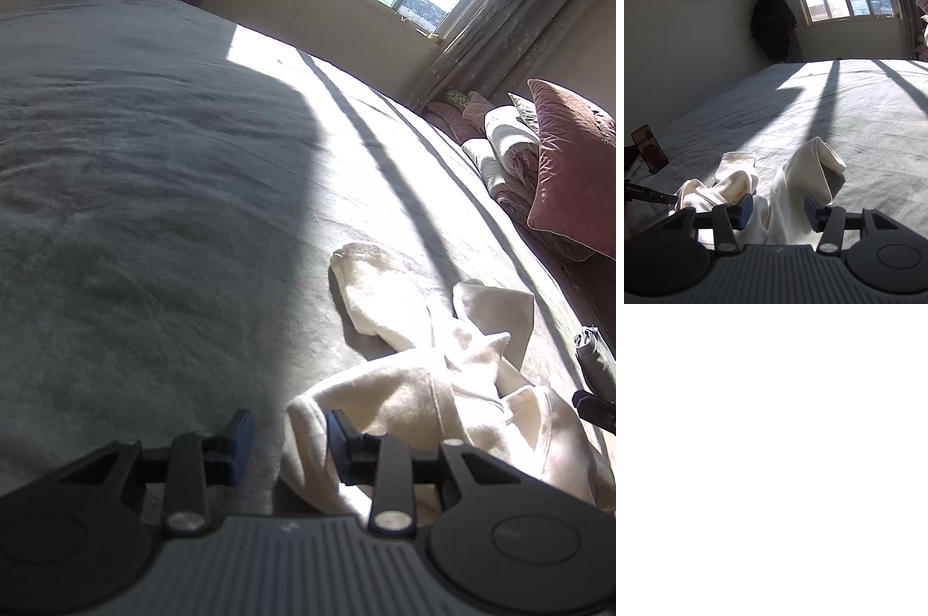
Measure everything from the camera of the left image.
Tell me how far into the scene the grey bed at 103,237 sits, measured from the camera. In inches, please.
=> 6.9 in
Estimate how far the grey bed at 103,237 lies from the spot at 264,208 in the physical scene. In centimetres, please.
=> 13.0 cm
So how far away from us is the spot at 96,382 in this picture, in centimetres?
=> 12.9 cm
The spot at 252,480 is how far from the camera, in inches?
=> 5.4 in
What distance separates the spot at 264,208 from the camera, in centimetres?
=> 27.1 cm
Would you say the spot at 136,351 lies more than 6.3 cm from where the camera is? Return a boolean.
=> true
